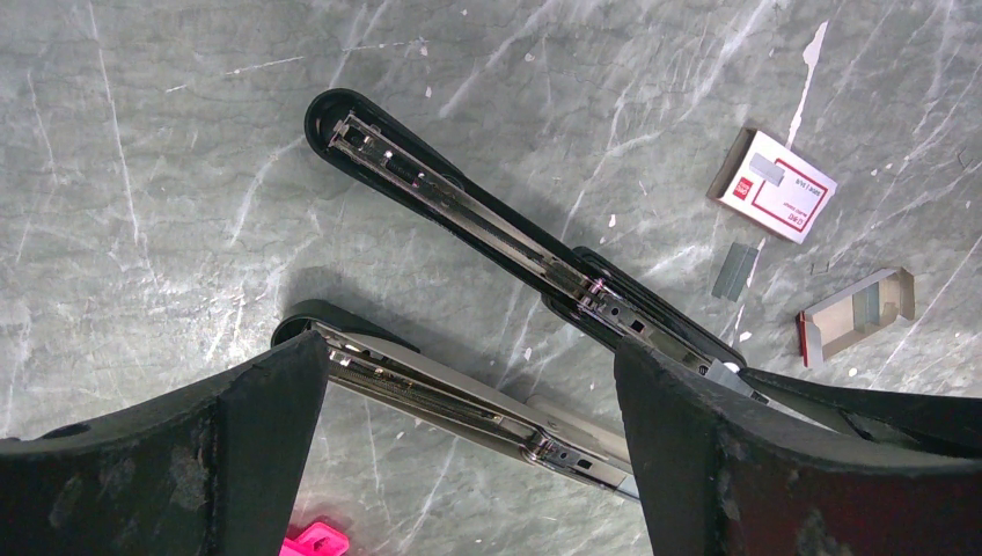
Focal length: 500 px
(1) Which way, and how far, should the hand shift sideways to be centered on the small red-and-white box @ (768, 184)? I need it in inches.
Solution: right by 6.0in
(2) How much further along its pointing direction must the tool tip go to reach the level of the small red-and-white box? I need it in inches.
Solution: around 4.9in
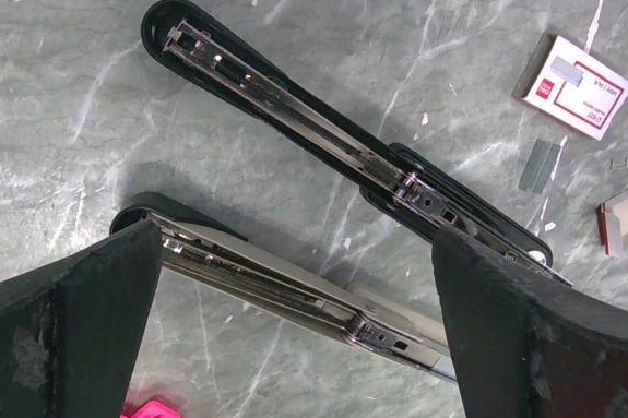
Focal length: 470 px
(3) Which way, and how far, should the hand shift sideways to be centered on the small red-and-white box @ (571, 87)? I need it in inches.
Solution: right by 6.0in
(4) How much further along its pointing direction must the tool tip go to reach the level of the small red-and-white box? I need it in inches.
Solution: around 5.0in
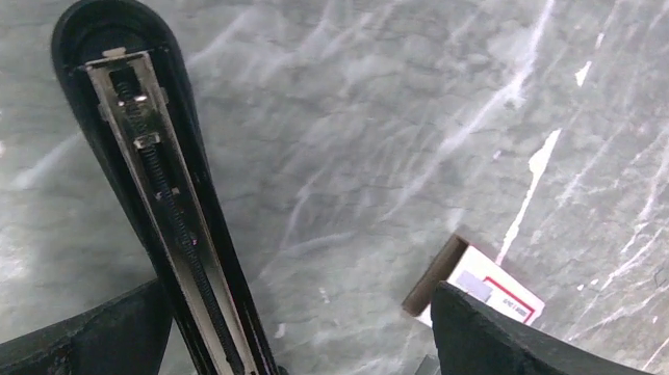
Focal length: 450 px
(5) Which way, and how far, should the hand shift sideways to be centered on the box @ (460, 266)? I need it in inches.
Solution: right by 2.6in
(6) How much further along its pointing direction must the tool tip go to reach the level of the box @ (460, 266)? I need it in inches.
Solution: around 1.1in
